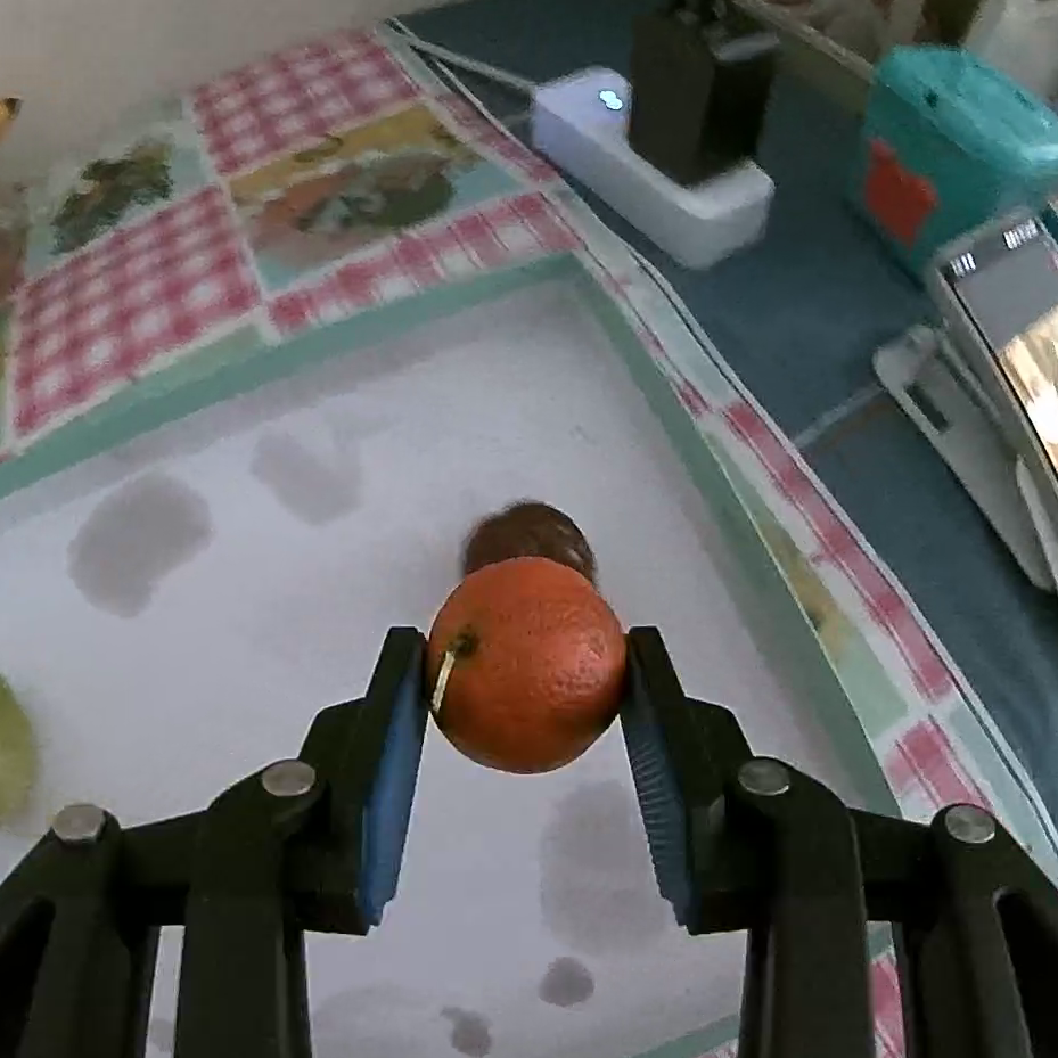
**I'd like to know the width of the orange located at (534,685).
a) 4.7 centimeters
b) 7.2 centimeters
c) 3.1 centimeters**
c

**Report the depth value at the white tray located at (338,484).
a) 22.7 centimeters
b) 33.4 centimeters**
a

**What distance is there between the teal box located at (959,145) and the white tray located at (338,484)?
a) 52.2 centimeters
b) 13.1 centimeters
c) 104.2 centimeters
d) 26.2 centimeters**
d

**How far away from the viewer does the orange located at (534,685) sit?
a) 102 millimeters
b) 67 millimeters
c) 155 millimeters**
a

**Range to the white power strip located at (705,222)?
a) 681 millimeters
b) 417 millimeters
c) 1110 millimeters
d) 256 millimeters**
d

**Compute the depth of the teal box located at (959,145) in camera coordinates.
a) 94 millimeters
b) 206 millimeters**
b

